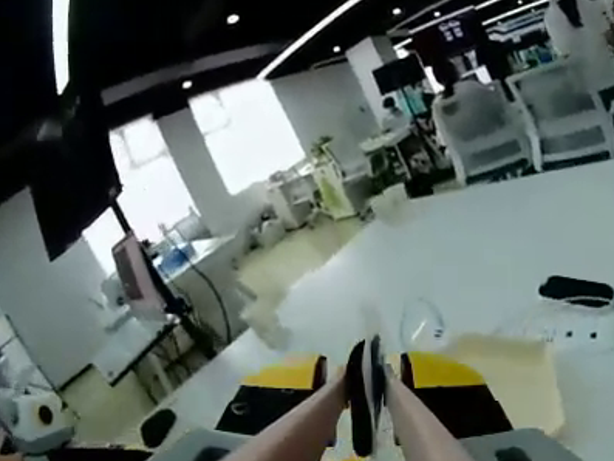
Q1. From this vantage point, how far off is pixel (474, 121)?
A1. I'd estimate 165.8 cm.

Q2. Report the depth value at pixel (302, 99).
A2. Somewhere near 513.2 cm.

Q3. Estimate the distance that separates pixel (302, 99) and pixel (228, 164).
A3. Around 162.6 cm, point to point.

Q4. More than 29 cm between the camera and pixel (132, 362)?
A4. Yes.

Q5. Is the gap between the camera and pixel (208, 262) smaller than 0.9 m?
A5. No.

